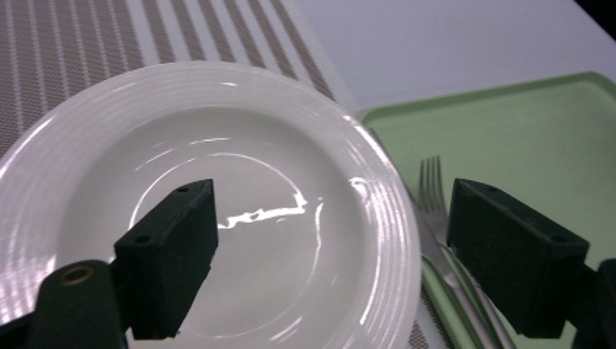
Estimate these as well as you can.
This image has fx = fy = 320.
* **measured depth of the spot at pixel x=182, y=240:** 7.3 cm
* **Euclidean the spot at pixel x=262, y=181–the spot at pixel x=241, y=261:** 5.2 cm
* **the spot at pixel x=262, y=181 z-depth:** 20.5 cm
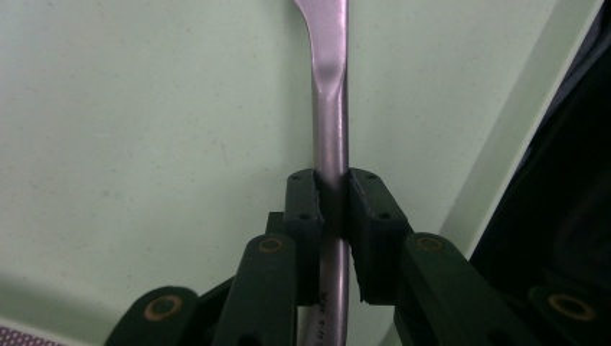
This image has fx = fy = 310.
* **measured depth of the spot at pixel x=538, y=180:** 17.2 cm
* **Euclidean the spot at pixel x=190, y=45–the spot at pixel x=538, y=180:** 18.7 cm
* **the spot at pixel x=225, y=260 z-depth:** 11.7 cm
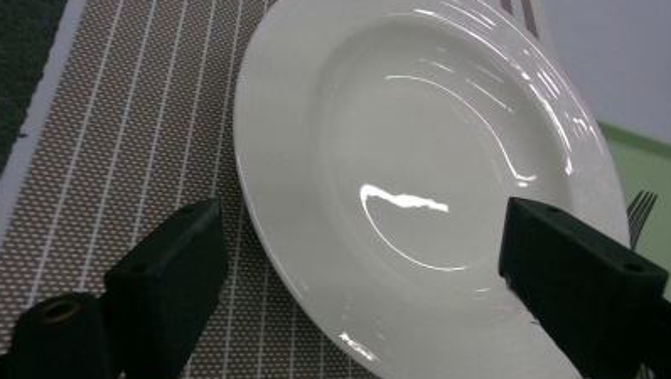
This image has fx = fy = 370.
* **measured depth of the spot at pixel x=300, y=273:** 12.1 cm
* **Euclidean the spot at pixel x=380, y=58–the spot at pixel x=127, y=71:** 11.8 cm
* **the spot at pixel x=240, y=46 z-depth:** 17.8 cm
